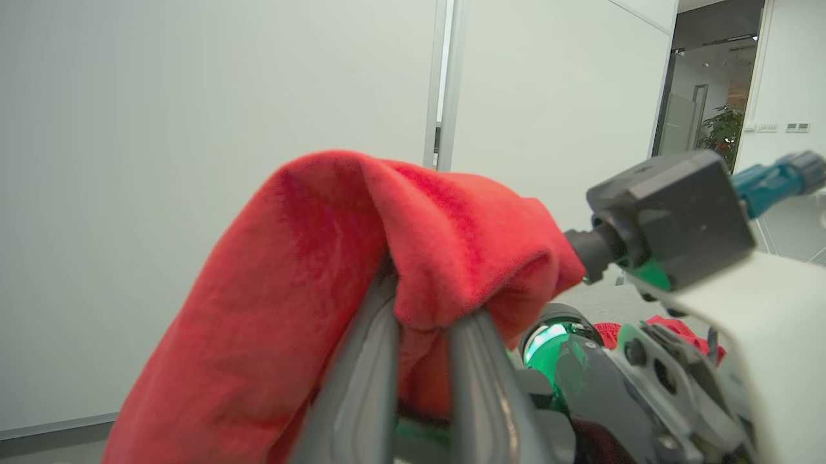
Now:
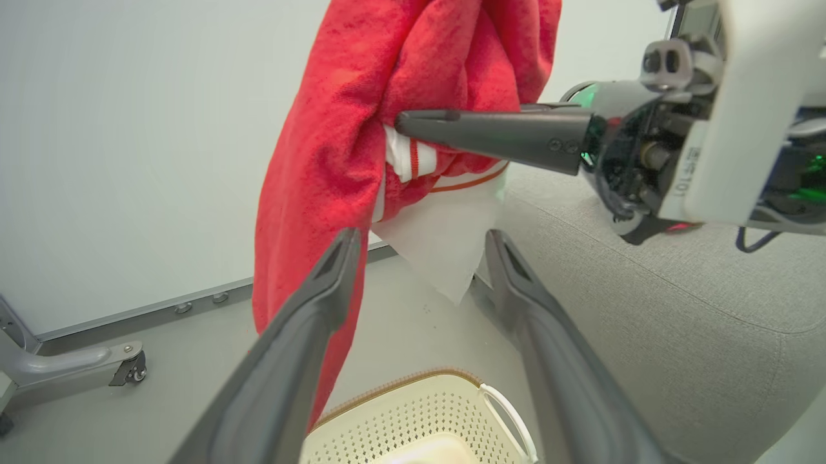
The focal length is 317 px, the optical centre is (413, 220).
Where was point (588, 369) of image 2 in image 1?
on the gripper
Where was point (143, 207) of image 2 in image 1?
[120, 308]
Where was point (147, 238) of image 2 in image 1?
[114, 341]
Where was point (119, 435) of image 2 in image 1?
out of view
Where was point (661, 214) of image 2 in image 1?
out of view
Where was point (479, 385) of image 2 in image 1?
out of view
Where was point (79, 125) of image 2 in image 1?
[82, 223]
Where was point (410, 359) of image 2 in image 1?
out of view
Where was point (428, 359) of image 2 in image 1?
out of view
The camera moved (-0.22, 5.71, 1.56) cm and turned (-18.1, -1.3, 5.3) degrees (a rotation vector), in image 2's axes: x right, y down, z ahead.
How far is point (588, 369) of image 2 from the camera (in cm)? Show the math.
Same point in image 1: it moves with the camera, so can't triangulate
Estimated depth ≈ 6.2 cm
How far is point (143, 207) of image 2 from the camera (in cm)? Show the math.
Same point in image 1: (120, 308)
Lens distortion: too large to triangulate
Estimated depth ≈ 63.0 cm
